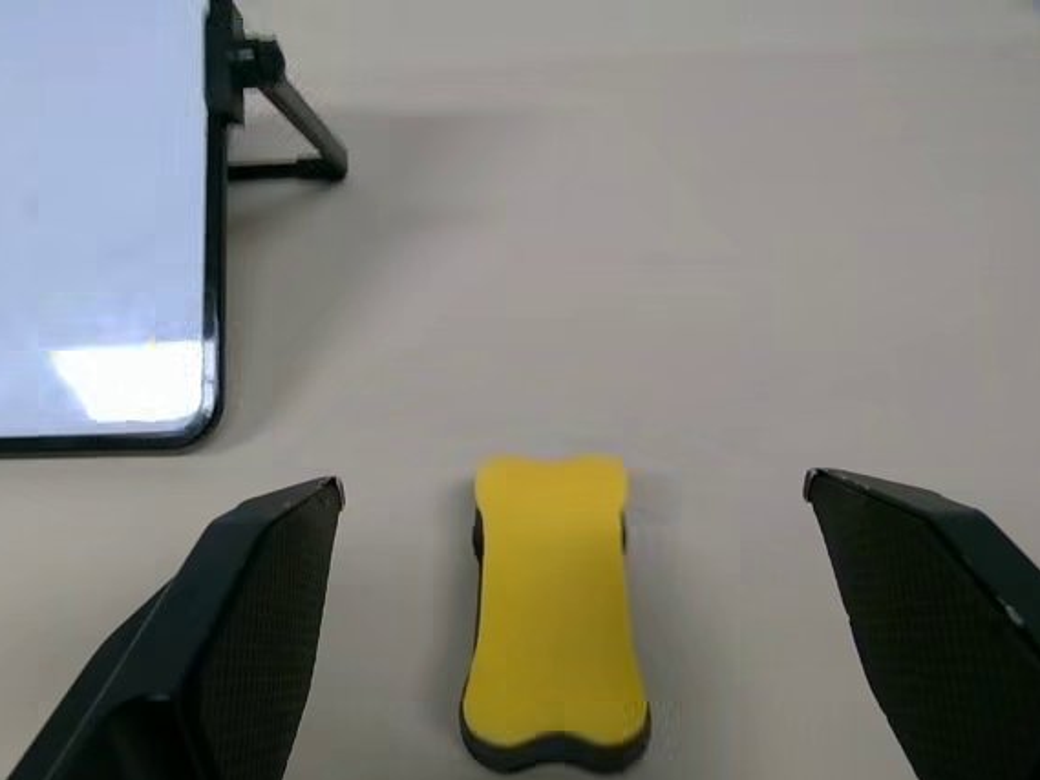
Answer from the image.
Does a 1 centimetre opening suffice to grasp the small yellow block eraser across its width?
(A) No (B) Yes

(A) No

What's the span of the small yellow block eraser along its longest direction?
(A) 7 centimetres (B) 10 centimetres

(A) 7 centimetres

